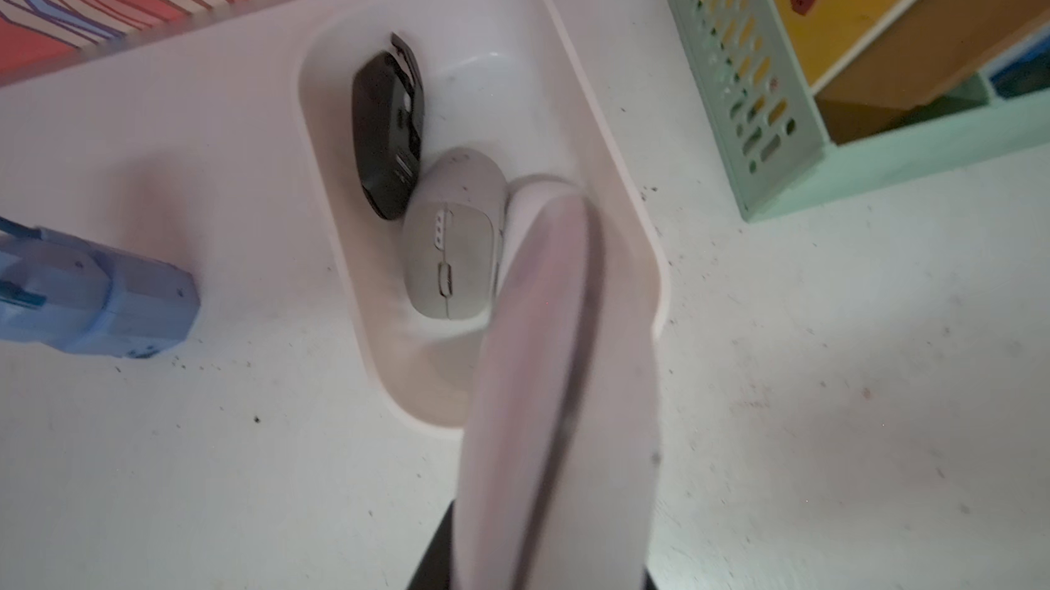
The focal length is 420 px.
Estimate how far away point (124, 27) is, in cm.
35.0
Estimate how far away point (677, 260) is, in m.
0.279
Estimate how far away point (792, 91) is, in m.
0.211
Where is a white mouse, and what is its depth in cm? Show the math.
Pixel: (450, 243)
Edges: (402, 228), (501, 238)
Span in pixels = √((501 - 402)² + (238 - 228)²) = 100 px
Physical span ≈ 6.2 cm
Depth = focal length × physical span / span in pixels = 420 × 6.2 / 100 = 26.0 cm
